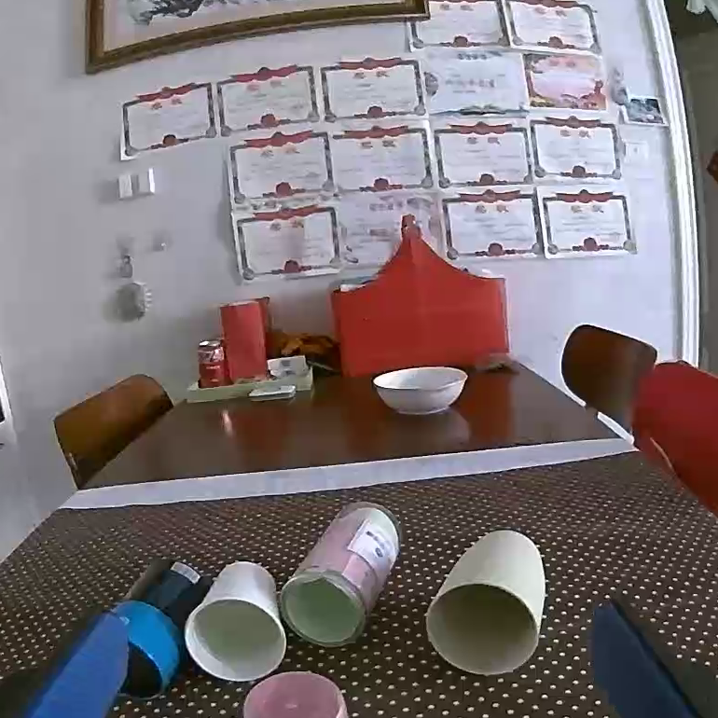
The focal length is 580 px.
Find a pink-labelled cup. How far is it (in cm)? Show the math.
Pixel: (341, 573)
Opposite edges: (311, 550), (376, 598)
Size in the image = √((376 − 311)² + (598 − 550)²) = 81 px
Physical size ≈ 6.4 cm
Depth = focal length × physical size / size in the image = 580 × 6.4 / 81 = 45.8 cm
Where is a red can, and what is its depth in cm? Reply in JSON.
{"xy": [213, 363], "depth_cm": 138.2}
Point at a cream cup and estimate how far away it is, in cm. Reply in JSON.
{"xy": [490, 615], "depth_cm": 42.0}
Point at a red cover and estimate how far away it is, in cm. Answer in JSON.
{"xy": [717, 448], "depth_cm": 70.2}
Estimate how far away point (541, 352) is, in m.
1.568
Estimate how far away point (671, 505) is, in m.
0.578
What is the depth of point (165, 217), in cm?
144.5
